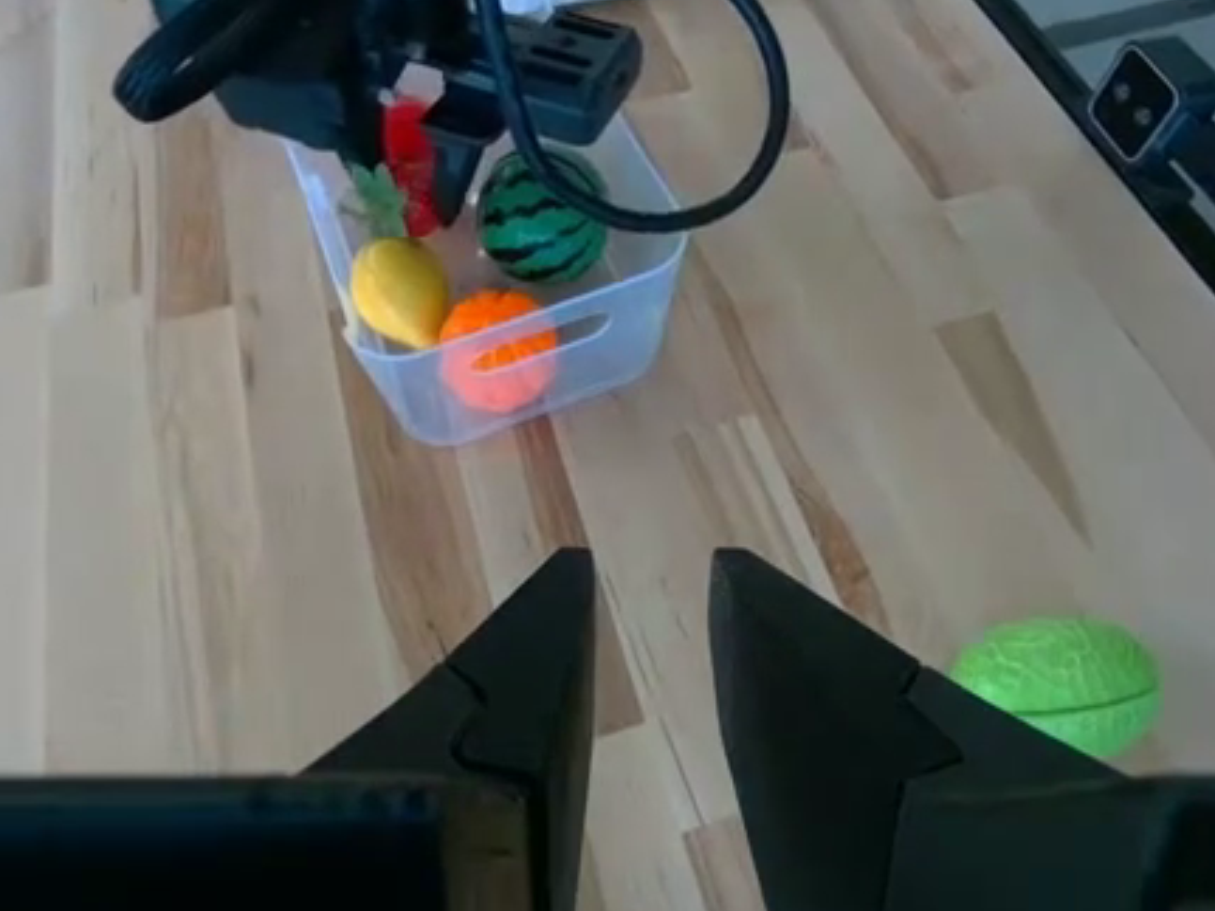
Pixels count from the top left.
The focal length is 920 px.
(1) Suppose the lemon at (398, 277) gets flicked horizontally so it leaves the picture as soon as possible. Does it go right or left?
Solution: left
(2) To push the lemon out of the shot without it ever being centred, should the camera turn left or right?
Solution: right
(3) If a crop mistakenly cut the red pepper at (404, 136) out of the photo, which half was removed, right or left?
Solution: left
